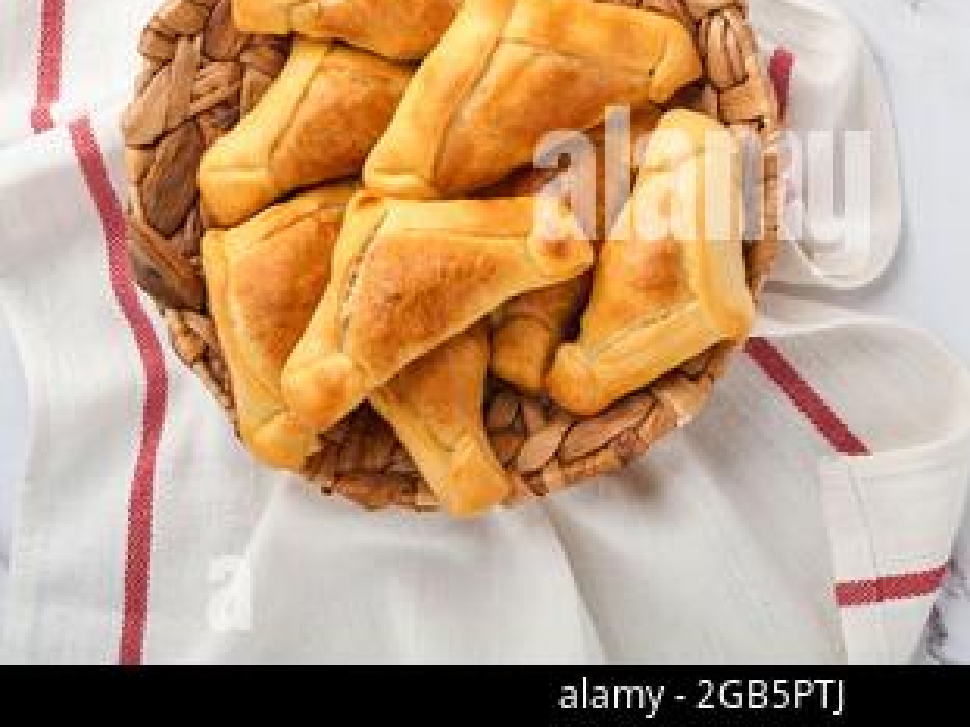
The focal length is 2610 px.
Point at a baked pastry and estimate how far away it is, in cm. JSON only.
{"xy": [522, 85], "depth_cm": 113.2}
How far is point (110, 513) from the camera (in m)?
1.272
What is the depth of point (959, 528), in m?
1.270
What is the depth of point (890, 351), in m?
1.245
